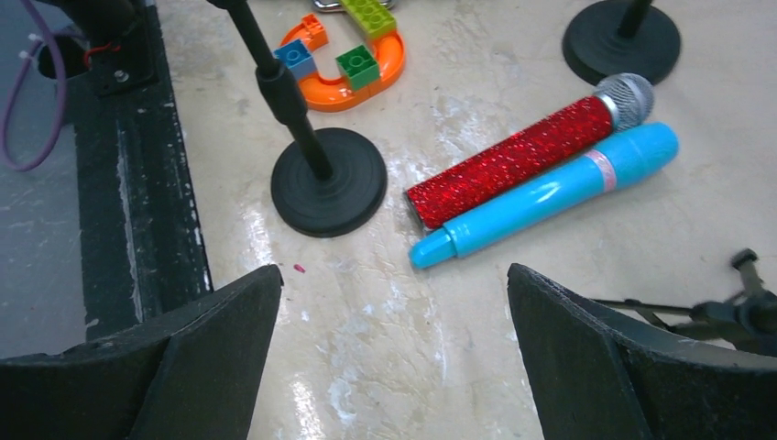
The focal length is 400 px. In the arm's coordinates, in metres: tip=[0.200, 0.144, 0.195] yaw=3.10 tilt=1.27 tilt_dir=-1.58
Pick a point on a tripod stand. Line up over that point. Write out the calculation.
Tripod stand: pixel (738, 320)
Spot straight below the gripper: (418, 361)
Offset right in the picture ~ 0.178 m
Offset up in the picture ~ 0.004 m
Picture right, in the arm's axes = (cos(yaw), sin(yaw)) = (cos(3.10), sin(3.10)) = (-0.999, 0.042)
Picture up, in the arm's axes = (-sin(yaw), cos(yaw)) = (-0.042, -0.999)
Move = offset right * picture right + offset up * picture up = 0.178 * (-0.999, 0.042) + 0.004 * (-0.042, -0.999) = (-0.178, 0.003) m
Goal = tip + move = (0.200, 0.144) + (-0.178, 0.003) = (0.022, 0.147) m
Distance to move = sqrt((-0.178)**2 + 0.003**2) = 0.178 m
Lined up before the move (within 0.02 m)? 0.178 >= 0.02, so no
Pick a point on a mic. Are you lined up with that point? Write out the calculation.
Mic: pixel (606, 114)
Spot straight below the gripper: (418, 361)
Offset right in the picture ~ 0.166 m
Offset up in the picture ~ 0.187 m
Picture right, in the arm's axes = (cos(yaw), sin(yaw)) = (cos(3.10), sin(3.10)) = (-0.999, 0.042)
Picture up, in the arm's axes = (-sin(yaw), cos(yaw)) = (-0.042, -0.999)
Move = offset right * picture right + offset up * picture up = 0.166 * (-0.999, 0.042) + 0.187 * (-0.042, -0.999) = (-0.174, -0.180) m
Goal = tip + move = (0.200, 0.144) + (-0.174, -0.180) = (0.026, -0.036) m
Distance to move = sqrt((-0.174)**2 + (-0.180)**2) = 0.250 m
Lined up (within 0.02 m)? 0.250 >= 0.02, so no
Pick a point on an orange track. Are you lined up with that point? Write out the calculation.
Orange track: pixel (330, 96)
Spot straight below the gripper: (418, 361)
Offset right in the picture ~ -0.081 m
Offset up in the picture ~ 0.254 m
Picture right, in the arm's axes = (cos(yaw), sin(yaw)) = (cos(3.10), sin(3.10)) = (-0.999, 0.042)
Picture up, in the arm's axes = (-sin(yaw), cos(yaw)) = (-0.042, -0.999)
Move = offset right * picture right + offset up * picture up = -0.081 * (-0.999, 0.042) + 0.254 * (-0.042, -0.999) = (0.070, -0.257) m
Goal = tip + move = (0.200, 0.144) + (0.070, -0.257) = (0.270, -0.113) m
Distance to move = sqrt(0.070**2 + (-0.257)**2) = 0.266 m
Lined up (within 0.02 m)? 0.266 >= 0.02, so no
